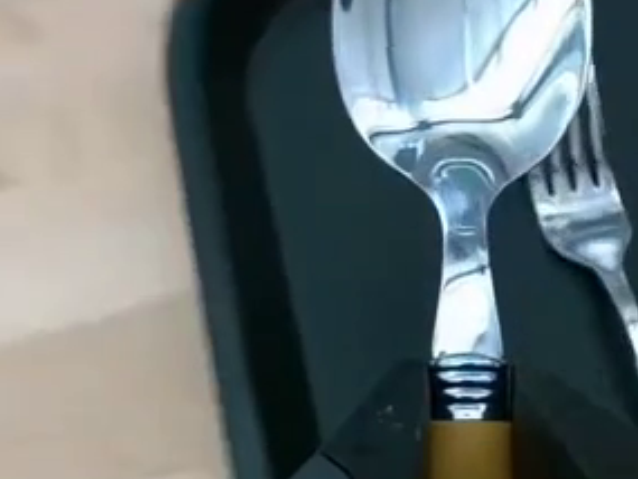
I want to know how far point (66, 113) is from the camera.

Around 23.8 centimeters.

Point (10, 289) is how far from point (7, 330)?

Around 1.2 centimeters.

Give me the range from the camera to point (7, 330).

Around 21.2 centimeters.

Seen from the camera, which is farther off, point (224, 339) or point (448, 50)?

Point (224, 339).

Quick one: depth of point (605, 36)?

Around 23.7 centimeters.

